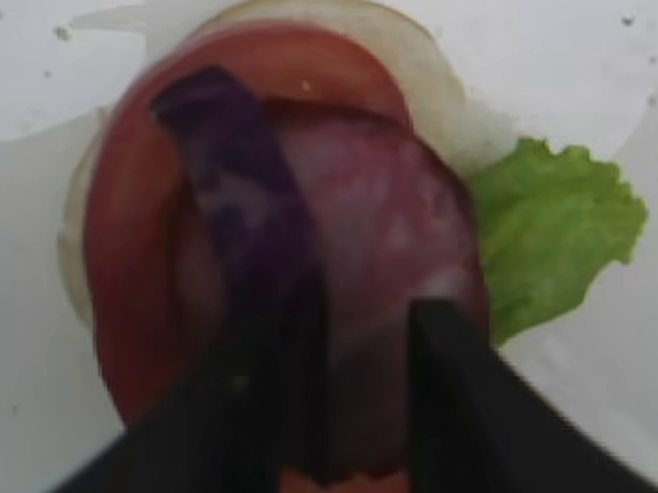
Operator: In 3D, how far are the fingertips from the tomato slice at (x=288, y=60)? Answer in cm. Roughly is fine.
Robot: 6
